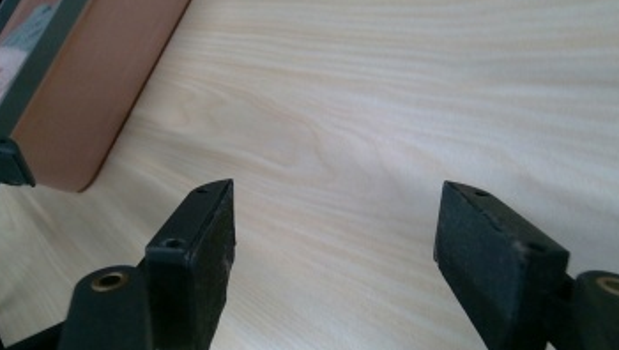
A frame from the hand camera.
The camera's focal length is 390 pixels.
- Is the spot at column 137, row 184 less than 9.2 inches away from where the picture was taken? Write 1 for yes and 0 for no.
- 0
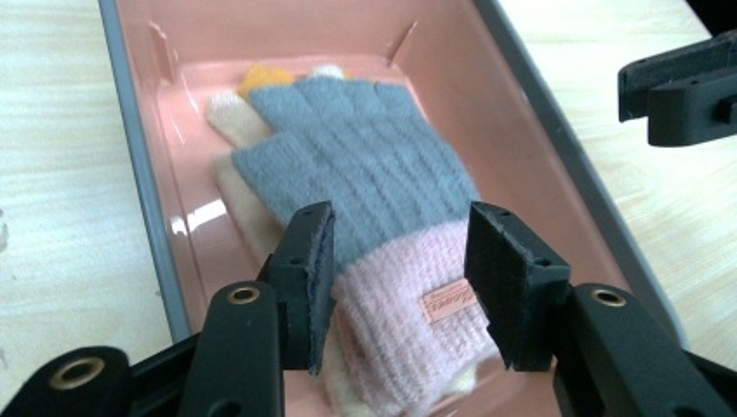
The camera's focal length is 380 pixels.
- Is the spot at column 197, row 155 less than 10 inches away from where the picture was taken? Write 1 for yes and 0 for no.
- 1
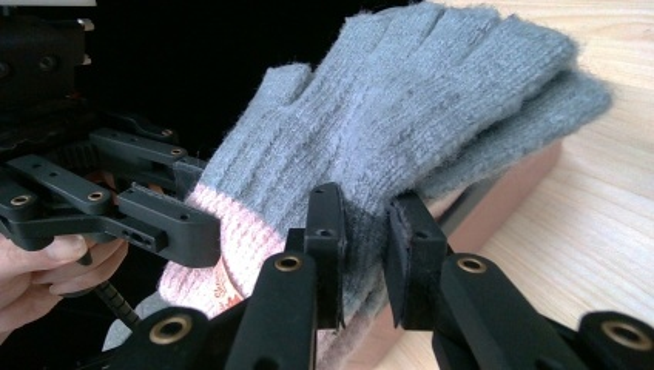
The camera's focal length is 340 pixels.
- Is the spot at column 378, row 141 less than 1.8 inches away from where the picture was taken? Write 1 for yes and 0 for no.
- 0
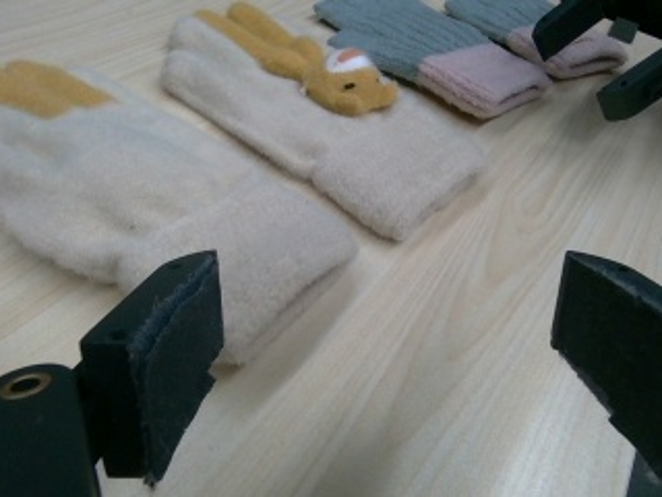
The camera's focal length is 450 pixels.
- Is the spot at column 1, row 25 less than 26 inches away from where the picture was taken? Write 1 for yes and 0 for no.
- 1
